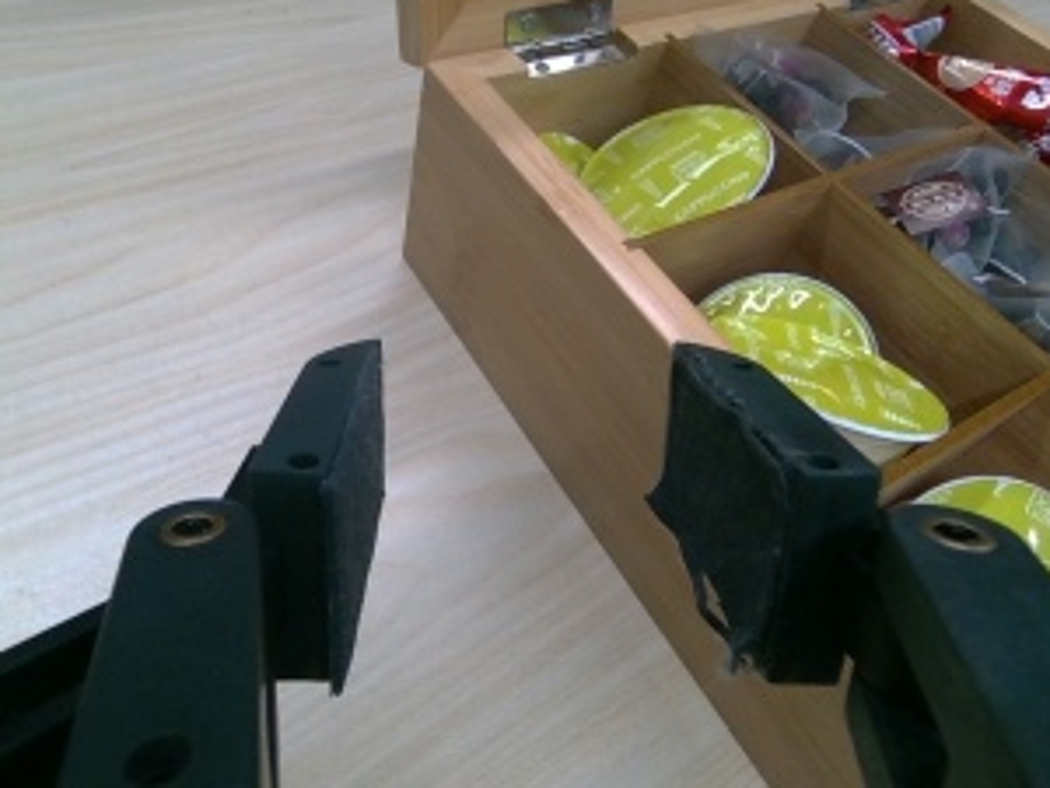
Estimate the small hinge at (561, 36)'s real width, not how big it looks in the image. approx. 19mm
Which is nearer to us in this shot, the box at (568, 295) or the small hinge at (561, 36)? the box
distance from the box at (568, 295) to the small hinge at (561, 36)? approx. 90mm
